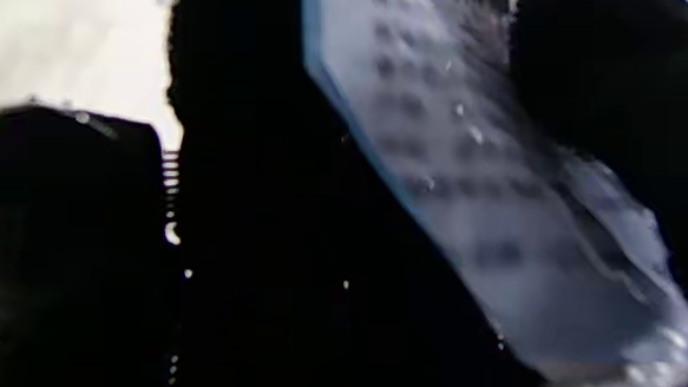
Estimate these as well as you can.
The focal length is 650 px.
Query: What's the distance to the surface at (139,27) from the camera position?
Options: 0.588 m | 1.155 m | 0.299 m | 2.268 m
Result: 0.588 m
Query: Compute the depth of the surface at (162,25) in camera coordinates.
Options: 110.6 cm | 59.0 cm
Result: 59.0 cm
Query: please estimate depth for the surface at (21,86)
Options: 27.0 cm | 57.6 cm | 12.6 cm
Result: 57.6 cm
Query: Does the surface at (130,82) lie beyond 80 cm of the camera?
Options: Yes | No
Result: No
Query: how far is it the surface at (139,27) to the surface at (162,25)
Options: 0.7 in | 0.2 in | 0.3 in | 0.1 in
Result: 0.7 in
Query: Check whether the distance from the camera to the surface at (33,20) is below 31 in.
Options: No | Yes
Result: Yes
